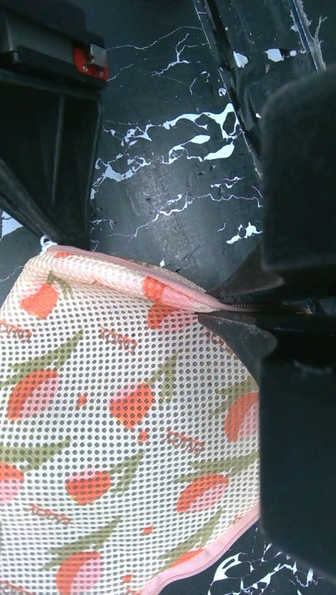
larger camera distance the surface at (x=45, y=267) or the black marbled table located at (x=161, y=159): the black marbled table located at (x=161, y=159)
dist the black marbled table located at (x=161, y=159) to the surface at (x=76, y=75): 11.1 cm
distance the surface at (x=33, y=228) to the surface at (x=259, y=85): 21.3 cm
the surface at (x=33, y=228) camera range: 15.4 cm
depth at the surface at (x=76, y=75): 11.9 cm
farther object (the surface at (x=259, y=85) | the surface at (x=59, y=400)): the surface at (x=259, y=85)
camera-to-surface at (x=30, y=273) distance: 15.8 cm
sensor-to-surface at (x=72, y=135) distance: 14.1 cm
